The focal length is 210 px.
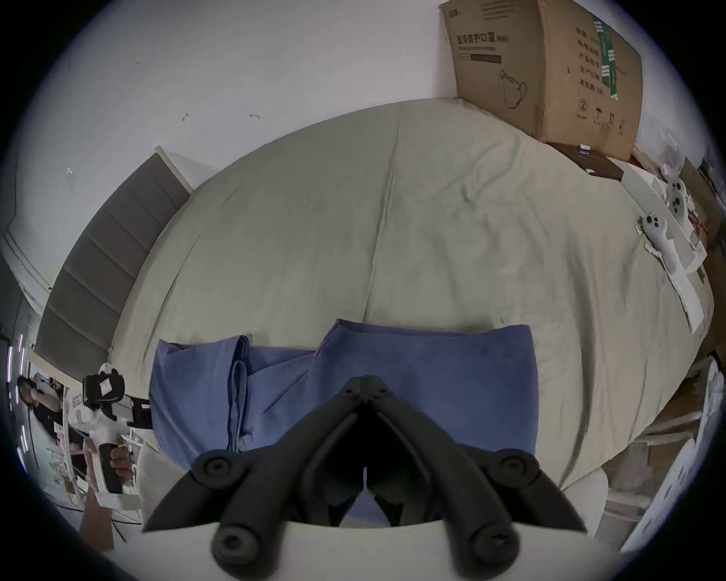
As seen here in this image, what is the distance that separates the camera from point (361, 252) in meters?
0.26

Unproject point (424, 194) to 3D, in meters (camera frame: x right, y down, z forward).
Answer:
(0.090, -0.141, 0.287)

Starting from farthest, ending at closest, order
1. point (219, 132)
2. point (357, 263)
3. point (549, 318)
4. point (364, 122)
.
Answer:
point (219, 132) > point (364, 122) > point (357, 263) > point (549, 318)

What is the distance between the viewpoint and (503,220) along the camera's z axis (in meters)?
0.23

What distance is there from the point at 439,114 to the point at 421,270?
0.62 m

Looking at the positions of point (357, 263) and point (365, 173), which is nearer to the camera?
point (357, 263)

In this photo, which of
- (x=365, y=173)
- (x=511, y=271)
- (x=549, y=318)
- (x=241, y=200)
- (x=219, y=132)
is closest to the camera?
(x=549, y=318)

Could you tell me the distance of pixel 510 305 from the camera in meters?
0.18

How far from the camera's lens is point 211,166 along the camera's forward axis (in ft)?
2.79

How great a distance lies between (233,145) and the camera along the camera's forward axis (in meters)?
0.79

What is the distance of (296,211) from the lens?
351 mm

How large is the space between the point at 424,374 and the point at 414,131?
553 millimetres

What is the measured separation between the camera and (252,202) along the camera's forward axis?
17.24 inches

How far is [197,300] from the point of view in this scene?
31.0cm

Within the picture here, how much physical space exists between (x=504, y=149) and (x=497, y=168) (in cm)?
10.5

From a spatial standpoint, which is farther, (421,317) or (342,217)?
(342,217)

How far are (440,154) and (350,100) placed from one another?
2.287ft

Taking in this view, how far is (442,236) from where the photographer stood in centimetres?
24.0

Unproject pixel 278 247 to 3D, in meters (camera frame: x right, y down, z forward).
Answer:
(-0.130, -0.067, 0.310)

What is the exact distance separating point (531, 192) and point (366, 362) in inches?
13.48

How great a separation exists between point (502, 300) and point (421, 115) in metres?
0.65

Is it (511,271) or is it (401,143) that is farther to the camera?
(401,143)

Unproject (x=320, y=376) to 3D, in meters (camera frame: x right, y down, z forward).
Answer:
(-0.034, 0.069, 0.162)
